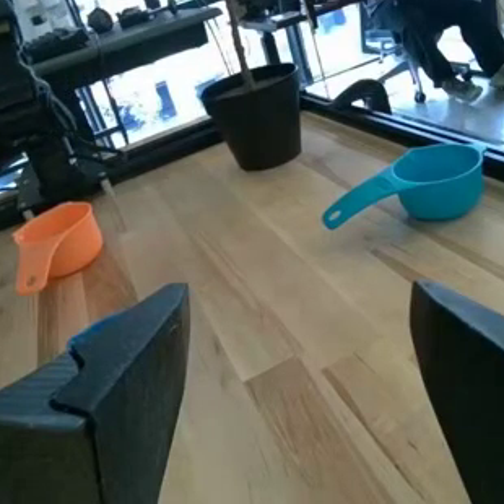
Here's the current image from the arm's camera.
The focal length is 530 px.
From the viewpoint of someone looking back toward the camera, is the teal handle left of the orange cup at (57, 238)?
=> Yes
Which is nearer the right edge of the frame, the teal handle or the orange cup?
=> The teal handle
